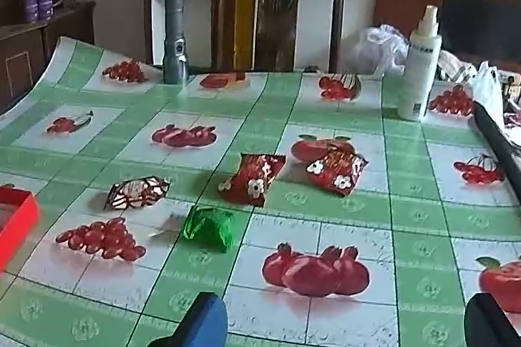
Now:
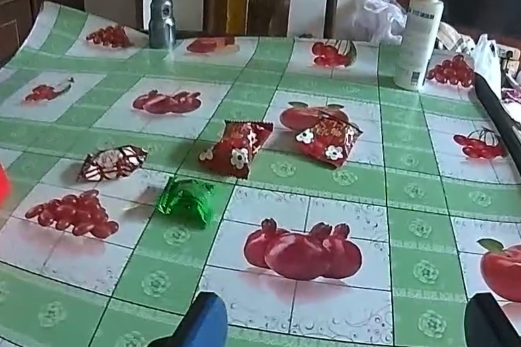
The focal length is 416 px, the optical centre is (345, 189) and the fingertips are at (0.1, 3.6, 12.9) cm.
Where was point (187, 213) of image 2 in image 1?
[209, 238]
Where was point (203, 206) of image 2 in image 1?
[224, 232]
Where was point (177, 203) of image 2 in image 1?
[199, 229]
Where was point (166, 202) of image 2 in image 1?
[189, 229]
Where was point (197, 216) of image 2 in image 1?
[219, 241]
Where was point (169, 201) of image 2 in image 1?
[192, 227]
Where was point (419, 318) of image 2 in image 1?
[423, 329]
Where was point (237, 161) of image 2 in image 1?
[253, 190]
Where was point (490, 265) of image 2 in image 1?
[488, 280]
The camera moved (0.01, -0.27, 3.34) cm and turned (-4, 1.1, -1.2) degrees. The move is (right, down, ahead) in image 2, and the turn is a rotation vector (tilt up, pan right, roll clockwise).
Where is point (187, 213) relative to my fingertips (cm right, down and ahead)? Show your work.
In image 1: (209, 238)
Lens distortion: too large to triangulate
Depth by eye ≈ 31.1 cm
Right of the camera ≈ -12.4 cm
Down from the camera ≈ 1.9 cm
From the fingertips = (right, down, depth) - fingertips = (-12.4, 1.9, 31.1) - (0.1, 3.6, 12.9) = (-12.5, -1.7, 18.2) cm
Would closing now pinch that exact spot? no
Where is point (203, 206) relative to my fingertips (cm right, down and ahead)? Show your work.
In image 1: (224, 232)
Lens distortion: too large to triangulate
Depth by eye ≈ 31.2 cm
Right of the camera ≈ -11.1 cm
Down from the camera ≈ 1.3 cm
From the fingertips = (right, down, depth) - fingertips = (-11.1, 1.3, 31.2) - (0.1, 3.6, 12.9) = (-11.2, -2.3, 18.3) cm
Would closing now pinch that exact spot? no
